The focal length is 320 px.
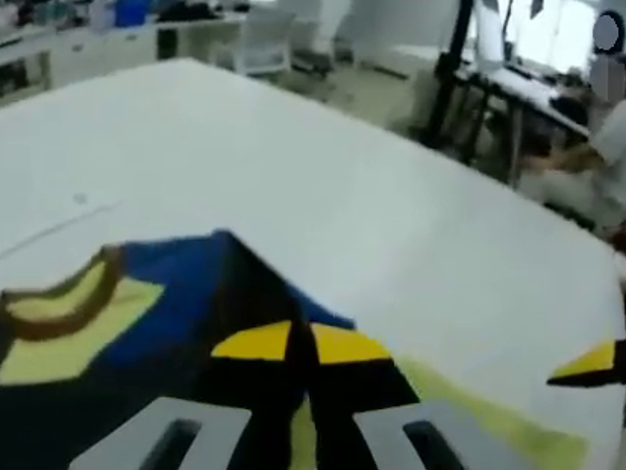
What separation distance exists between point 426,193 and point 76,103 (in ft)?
2.23

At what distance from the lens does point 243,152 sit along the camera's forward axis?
0.42 meters

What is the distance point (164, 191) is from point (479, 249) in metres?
0.36

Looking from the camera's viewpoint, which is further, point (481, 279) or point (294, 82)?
point (294, 82)

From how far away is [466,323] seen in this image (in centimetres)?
24.8

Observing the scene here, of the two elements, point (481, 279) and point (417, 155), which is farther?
point (417, 155)

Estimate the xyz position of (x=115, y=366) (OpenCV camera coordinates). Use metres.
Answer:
(-0.127, 0.092, 0.173)

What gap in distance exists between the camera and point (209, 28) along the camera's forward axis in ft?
7.06

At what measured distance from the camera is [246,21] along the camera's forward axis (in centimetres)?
182.1

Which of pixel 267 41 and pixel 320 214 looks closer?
pixel 320 214

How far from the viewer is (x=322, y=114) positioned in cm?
56.5

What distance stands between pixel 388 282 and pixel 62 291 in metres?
0.28

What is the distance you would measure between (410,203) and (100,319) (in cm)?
34.2

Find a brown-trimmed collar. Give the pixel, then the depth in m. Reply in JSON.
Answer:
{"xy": [61, 308], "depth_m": 0.190}

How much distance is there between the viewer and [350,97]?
10.432ft

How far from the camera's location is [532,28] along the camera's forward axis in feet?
8.53

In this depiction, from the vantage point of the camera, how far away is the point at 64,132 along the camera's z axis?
0.40 m

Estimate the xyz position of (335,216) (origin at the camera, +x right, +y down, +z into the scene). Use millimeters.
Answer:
(24, -20, 339)
